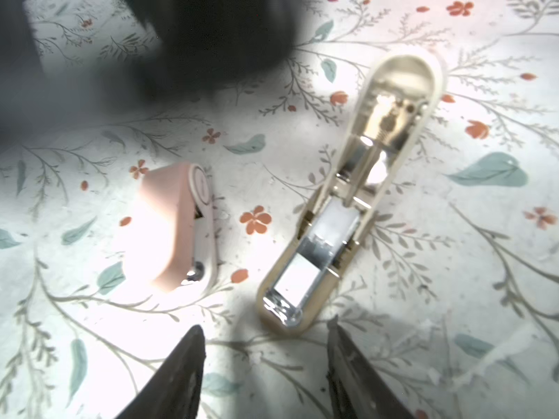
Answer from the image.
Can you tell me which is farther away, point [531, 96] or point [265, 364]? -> point [531, 96]
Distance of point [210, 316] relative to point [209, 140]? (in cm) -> 10.5 cm
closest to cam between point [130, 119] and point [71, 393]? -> point [71, 393]
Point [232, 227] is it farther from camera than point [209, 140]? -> no
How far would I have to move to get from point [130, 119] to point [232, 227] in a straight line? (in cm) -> 12.6 cm
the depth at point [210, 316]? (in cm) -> 11.6 cm
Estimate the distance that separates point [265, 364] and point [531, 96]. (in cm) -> 19.3 cm
